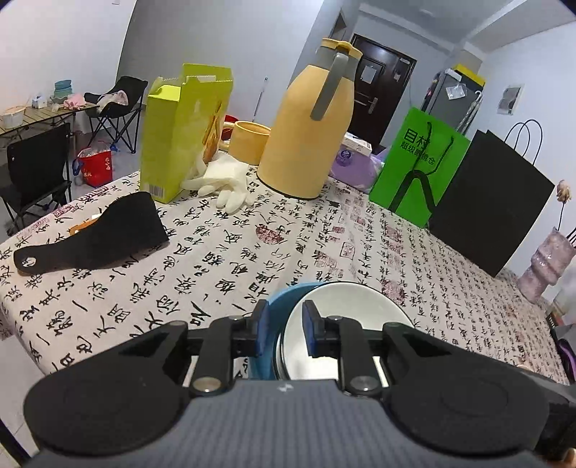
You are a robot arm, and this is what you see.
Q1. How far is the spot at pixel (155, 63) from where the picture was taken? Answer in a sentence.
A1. The spot at pixel (155, 63) sits about 8.6 ft away.

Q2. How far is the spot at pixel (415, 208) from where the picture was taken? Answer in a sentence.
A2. The spot at pixel (415, 208) sits about 2.1 ft away.

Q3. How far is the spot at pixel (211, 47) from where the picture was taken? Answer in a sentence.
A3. The spot at pixel (211, 47) sits about 7.9 ft away.

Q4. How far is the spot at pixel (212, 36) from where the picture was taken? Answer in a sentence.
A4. The spot at pixel (212, 36) sits about 7.7 ft away.

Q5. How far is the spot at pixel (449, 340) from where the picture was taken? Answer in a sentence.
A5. The spot at pixel (449, 340) sits about 1.1 ft away.

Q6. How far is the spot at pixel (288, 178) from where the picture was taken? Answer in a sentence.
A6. The spot at pixel (288, 178) sits about 1.6 ft away.

